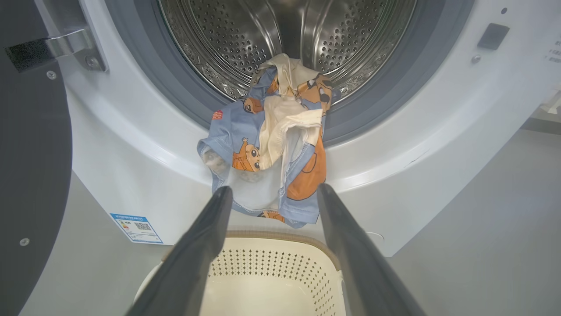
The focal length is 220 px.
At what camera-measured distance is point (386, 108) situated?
22.7 centimetres

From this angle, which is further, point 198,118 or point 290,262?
point 290,262

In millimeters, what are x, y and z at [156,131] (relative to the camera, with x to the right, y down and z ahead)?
(-153, -26, 261)

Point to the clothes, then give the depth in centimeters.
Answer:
(272, 145), 23.7 centimeters

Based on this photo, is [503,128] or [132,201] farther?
[132,201]

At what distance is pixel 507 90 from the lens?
197mm

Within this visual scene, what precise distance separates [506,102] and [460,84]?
0.161 ft

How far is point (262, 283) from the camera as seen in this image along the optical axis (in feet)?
1.333

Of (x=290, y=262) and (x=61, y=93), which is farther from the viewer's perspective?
(x=290, y=262)

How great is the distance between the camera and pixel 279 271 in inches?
16.03

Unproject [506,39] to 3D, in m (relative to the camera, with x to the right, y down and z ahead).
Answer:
(0.199, -0.100, 0.176)

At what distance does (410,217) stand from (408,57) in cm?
23.9

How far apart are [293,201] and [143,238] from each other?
0.347 metres

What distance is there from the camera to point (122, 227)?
0.393 m

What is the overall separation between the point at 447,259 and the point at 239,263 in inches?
18.80

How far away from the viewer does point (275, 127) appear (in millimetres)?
231

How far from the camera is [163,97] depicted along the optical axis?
0.761 ft

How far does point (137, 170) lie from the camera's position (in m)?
0.284
